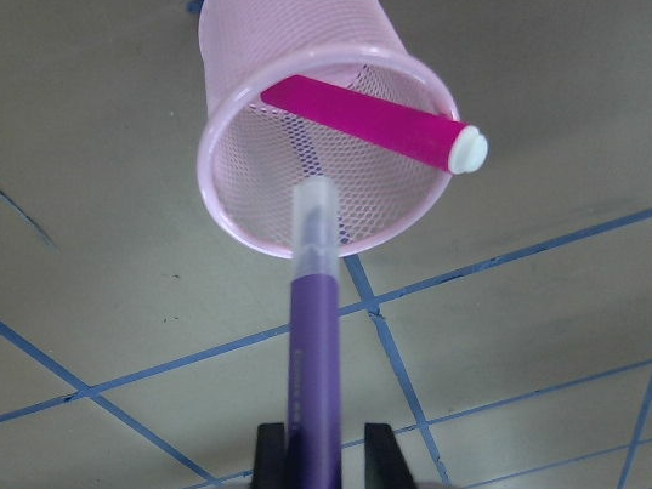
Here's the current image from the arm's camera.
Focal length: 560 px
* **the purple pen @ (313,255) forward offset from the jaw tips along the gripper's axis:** 12 millimeters
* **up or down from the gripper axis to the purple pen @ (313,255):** up
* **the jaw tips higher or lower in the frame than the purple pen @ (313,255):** lower
